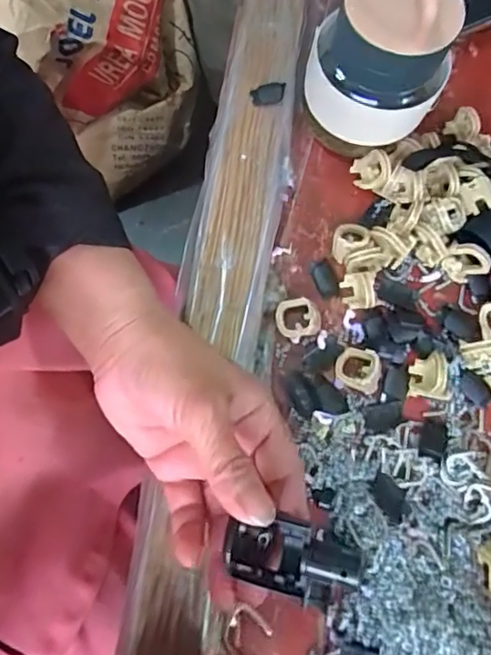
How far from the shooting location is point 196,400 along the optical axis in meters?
0.24

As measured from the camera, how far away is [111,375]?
0.26 metres

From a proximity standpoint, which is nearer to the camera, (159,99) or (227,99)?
(227,99)

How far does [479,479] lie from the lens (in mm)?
312

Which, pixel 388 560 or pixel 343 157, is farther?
pixel 343 157

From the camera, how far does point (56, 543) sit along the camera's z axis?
39.6cm

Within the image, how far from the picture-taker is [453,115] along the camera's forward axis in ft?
1.13

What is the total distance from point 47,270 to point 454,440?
23.6 cm

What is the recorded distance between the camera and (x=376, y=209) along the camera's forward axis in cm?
33.4

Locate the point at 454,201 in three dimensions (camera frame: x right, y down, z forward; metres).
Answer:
(0.129, -0.080, 0.322)

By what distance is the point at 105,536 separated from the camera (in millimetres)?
421

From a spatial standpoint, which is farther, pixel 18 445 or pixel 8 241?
pixel 18 445

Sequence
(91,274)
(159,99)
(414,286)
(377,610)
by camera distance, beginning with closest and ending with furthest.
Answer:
(91,274) → (377,610) → (414,286) → (159,99)

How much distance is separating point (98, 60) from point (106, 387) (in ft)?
2.08

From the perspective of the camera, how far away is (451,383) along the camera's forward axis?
1.053ft

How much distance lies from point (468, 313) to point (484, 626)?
6.03 inches

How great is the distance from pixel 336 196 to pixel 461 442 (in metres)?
0.16

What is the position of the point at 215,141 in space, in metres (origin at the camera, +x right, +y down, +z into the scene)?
(-0.020, -0.124, 0.332)

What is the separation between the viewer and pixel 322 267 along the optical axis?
0.33 metres

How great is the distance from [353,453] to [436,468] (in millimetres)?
45

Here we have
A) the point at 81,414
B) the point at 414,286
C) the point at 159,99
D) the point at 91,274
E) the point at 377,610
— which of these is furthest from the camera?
the point at 159,99

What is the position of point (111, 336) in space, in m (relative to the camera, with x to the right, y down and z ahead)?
(-0.063, 0.001, 0.257)

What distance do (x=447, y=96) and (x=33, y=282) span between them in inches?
11.79
